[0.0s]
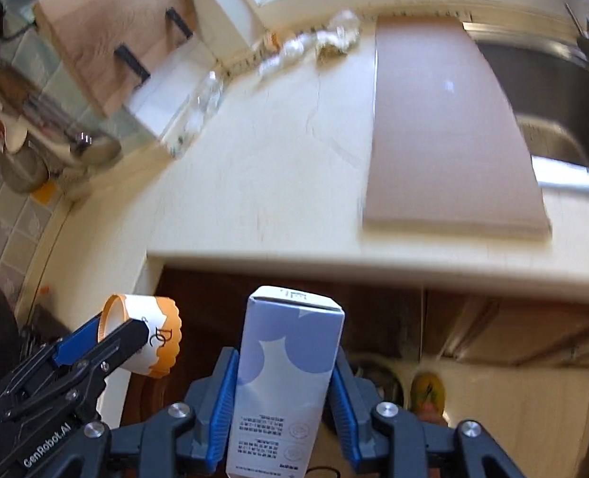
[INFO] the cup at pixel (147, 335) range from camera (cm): 15.6
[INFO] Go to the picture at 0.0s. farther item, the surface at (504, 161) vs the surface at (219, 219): surface at (219, 219)
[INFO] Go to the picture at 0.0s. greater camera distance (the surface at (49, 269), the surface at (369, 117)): surface at (49, 269)
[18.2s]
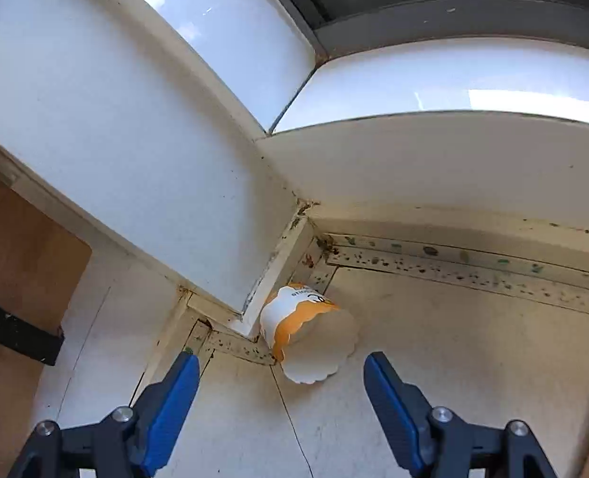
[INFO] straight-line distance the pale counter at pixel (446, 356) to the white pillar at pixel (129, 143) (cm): 21.8
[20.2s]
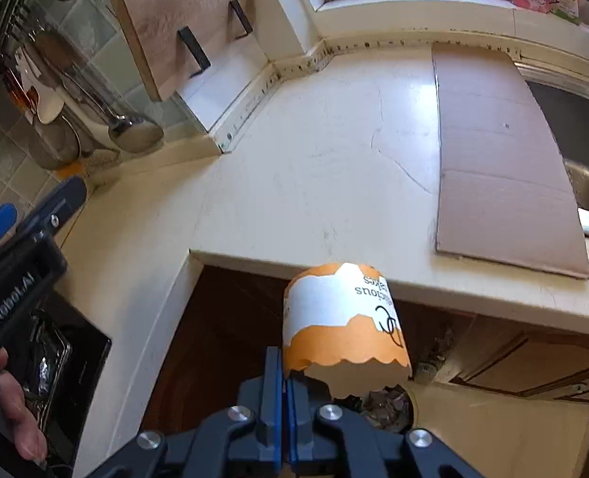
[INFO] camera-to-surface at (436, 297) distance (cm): 22.8
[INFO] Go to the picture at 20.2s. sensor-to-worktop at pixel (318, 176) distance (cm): 34.1
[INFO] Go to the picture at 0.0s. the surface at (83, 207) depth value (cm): 60.7
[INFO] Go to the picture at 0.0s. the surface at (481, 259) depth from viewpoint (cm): 18.4
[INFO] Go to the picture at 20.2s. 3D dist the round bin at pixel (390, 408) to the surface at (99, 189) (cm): 102.8
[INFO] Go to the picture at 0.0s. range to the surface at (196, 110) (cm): 48.9
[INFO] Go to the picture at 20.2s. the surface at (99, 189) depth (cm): 67.5
